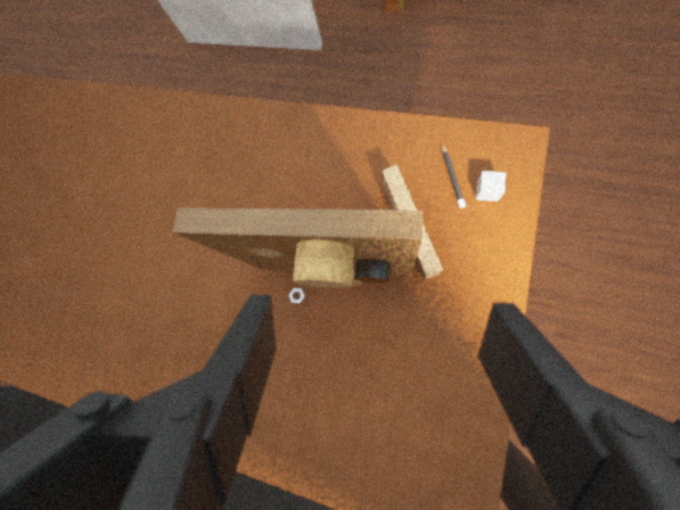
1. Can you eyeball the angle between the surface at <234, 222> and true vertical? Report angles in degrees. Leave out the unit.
90
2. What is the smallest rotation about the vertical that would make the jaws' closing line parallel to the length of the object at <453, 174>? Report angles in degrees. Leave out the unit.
77
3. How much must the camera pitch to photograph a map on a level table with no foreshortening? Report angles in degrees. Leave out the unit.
16
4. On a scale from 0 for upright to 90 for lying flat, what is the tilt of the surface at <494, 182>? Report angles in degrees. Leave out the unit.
90
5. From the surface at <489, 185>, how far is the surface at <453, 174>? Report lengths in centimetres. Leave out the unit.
5
